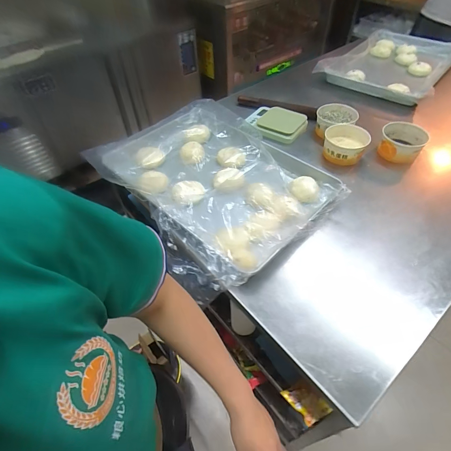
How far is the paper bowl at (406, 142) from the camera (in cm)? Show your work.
Opposite edges: (379, 142), (427, 142)
Physical size ≈ 15.0 cm
Size in the image = 427 - 379 = 48 px
Focal length ≈ 300 px
Distance from the camera = focal length · physical size / size in the image = 300 · 15.0 / 48 = 93.8 cm
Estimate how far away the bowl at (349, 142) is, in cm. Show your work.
Opposite edges: (323, 142), (371, 142)
Physical size ≈ 14.7 cm
Size in the image = 371 - 323 = 48 px
Distance from the camera = focal length · physical size / size in the image = 300 · 14.7 / 48 = 91.9 cm
